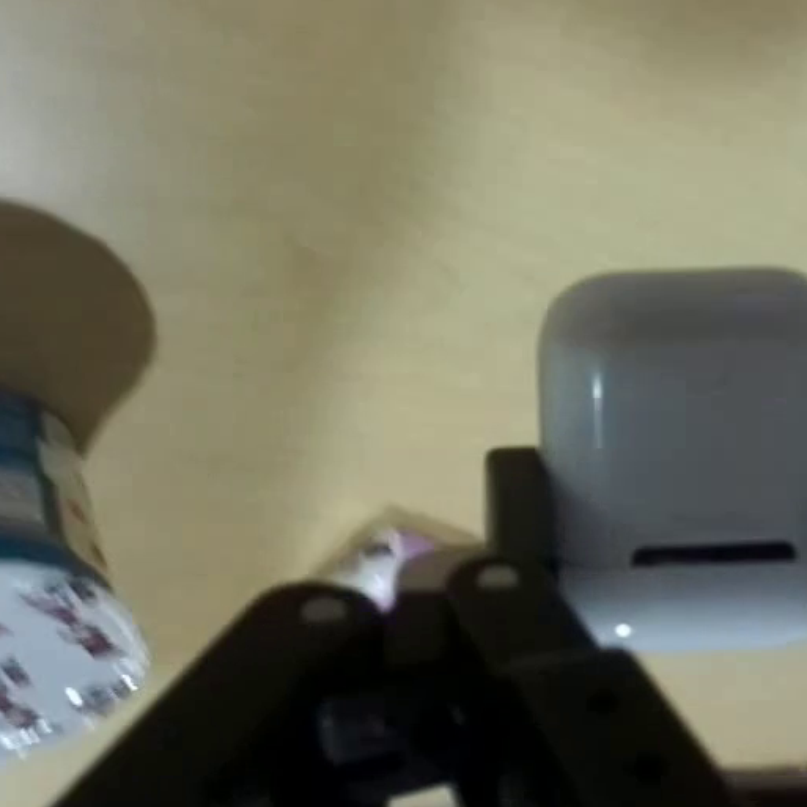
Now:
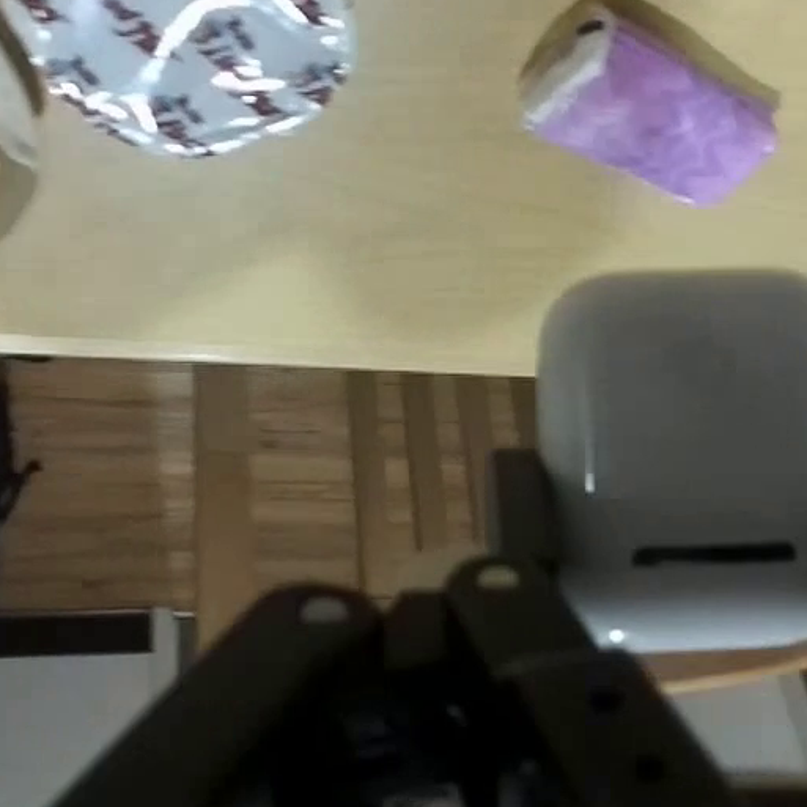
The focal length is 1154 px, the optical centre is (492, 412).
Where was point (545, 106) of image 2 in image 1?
hidden
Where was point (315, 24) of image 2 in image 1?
[102, 653]
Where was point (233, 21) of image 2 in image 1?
[6, 662]
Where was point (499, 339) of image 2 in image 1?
hidden
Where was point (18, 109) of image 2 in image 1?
out of view
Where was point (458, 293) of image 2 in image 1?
hidden
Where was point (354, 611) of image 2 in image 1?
on the gripper
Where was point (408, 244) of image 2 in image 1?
hidden
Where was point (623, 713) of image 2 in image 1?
on the gripper
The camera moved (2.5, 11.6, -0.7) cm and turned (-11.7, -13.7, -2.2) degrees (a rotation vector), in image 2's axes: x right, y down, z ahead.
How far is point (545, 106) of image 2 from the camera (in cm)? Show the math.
In image 1: hidden, so can't triangulate
Estimated depth ~ 48.6 cm
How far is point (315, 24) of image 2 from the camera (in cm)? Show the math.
In image 1: (102, 653)
Lens distortion: small
Corrected for the turn = (102, 653) rotated by (11.7, 13.7, 2.2) degrees = (393, 398)
Parallax in y = 398 - 24 = 374 px
Pixels from centre = 398 - 412 = -14 px
Depth = (focal length * move down - pixels from centre * move ahead) / parallax = (1154 * 11.6 - (-14) * (-0.7)) / 374 = (13386.4 - 9.8) / 374 = 13376.6 / 374 = 35.8 cm
